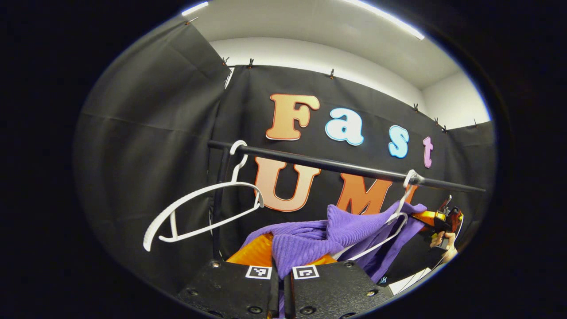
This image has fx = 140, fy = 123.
1. The spot at pixel (188,125) or the black rail at pixel (345,168), which one's closer?
black rail at pixel (345,168)
2. So how far away from us is the spot at pixel (273,85) in this picture in cm? Round it. Number only.
74
3. distance the black rail at pixel (345,168) and the spot at pixel (256,145)
Answer in cm. Round it. Number only.
57
4. Is the spot at pixel (344,102) farther from the camera than the spot at pixel (180,227), or is it the other way around?
spot at pixel (344,102)
5. How far is the spot at pixel (248,85) from where the picture was taken in cm? Round it. Number only.
75
6. What distance is the spot at pixel (256,145) from the camera at in cm? Round it. Number only.
71
7. I'd like to know the distance between the spot at pixel (188,125) and the spot at pixel (344,102). Answer in cm. Round it. Number only.
86
8. How far apart, point to point, are the spot at pixel (277,222) and the spot at pixel (248,85) in cm? Round it. Number only.
92
